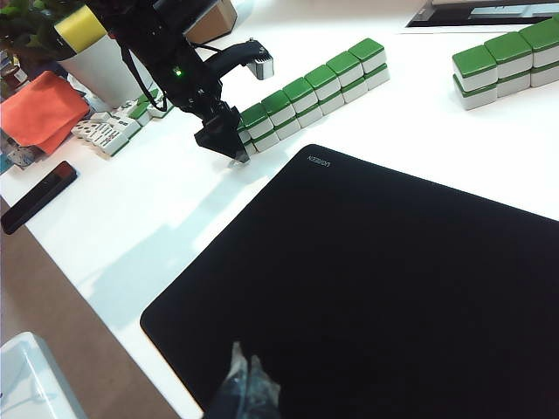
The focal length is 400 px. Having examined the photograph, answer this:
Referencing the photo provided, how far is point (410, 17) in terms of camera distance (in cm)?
59.8

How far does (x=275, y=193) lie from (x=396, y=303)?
0.650 feet

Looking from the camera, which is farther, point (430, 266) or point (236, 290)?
point (236, 290)

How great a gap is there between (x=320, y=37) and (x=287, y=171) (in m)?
0.322

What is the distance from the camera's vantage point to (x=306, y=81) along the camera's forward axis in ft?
1.687

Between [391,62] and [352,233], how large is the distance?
0.289 meters

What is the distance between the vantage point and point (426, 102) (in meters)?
0.461

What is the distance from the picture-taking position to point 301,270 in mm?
374

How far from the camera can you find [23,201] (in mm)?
719

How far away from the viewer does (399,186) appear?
15.39 inches

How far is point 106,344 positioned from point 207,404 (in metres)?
1.277

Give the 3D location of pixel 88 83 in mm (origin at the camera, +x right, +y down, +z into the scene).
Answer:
(-377, -241, 769)

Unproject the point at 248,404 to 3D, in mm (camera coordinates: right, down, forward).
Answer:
(-28, 153, 311)

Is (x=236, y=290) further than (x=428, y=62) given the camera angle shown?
No

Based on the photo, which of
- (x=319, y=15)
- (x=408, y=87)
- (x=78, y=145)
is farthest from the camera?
(x=78, y=145)

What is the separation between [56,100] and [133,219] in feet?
1.438

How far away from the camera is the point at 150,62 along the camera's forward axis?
422 mm

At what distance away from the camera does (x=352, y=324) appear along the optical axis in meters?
0.319

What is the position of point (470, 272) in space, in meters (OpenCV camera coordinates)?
(0.143, 0.050, 0.307)

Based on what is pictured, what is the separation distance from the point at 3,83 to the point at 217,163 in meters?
0.833

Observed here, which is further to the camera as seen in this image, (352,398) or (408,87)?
(408,87)

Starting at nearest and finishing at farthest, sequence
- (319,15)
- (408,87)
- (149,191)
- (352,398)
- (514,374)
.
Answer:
(514,374) → (352,398) → (408,87) → (149,191) → (319,15)

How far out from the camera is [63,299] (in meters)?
1.688
